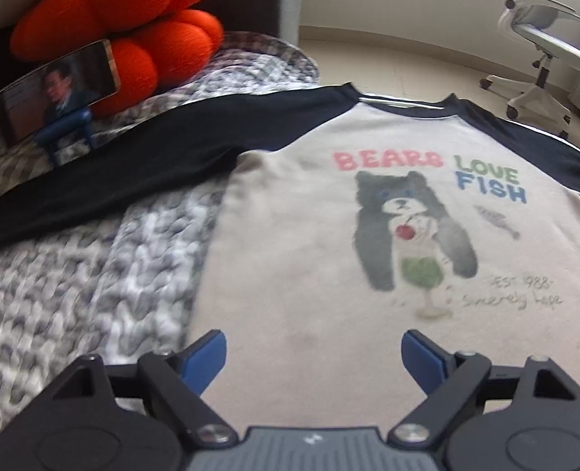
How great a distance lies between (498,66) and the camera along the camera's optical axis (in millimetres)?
1684

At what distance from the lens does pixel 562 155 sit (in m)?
0.335

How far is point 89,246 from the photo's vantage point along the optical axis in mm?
260

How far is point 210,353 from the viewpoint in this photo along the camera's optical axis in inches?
4.75

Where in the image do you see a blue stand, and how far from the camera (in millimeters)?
(67, 126), 313 millimeters

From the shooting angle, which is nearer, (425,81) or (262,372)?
(262,372)

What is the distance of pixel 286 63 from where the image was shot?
602mm

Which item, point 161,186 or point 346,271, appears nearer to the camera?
point 346,271

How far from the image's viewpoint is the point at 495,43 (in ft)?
5.210

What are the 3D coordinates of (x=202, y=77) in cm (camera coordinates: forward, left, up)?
(45.4, 13.3, 23.7)

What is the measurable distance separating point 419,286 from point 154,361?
0.178m

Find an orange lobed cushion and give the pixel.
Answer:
(129, 16)

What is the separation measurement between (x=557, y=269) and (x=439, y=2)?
2050mm

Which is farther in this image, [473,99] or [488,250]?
[473,99]

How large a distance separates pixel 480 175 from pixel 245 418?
301 mm

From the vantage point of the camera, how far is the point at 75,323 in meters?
0.211

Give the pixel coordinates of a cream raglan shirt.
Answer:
(318, 255)

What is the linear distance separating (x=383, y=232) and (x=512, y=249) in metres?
0.114

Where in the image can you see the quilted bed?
(70, 291)

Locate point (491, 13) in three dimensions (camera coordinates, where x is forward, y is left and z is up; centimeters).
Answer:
(145.3, -119.6, 140.4)

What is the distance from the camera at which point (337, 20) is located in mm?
1766
